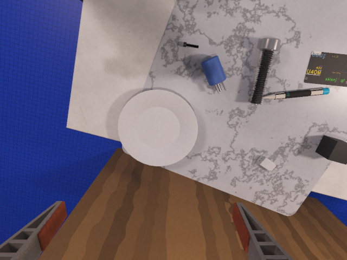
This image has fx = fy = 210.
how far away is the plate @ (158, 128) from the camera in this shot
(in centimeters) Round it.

Roughly 40 centimeters

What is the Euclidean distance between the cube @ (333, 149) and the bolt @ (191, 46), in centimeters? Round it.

Roughly 31 centimeters

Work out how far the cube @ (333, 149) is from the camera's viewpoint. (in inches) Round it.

Roughly 15 inches

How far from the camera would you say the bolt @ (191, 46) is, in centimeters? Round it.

Roughly 36 centimeters

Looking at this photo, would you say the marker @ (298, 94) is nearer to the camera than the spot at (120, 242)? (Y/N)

Y

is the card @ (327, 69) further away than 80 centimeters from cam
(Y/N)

N

